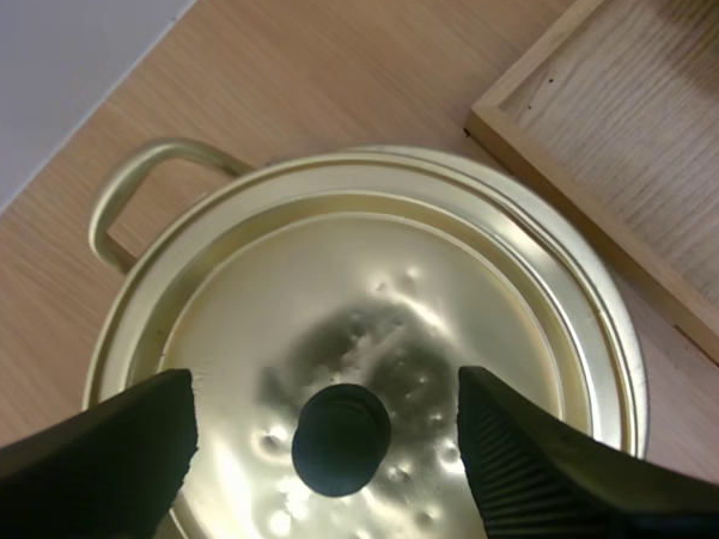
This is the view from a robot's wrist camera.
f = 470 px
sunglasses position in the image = Not in the image.
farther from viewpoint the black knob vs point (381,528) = point (381,528)
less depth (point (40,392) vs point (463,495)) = point (463,495)
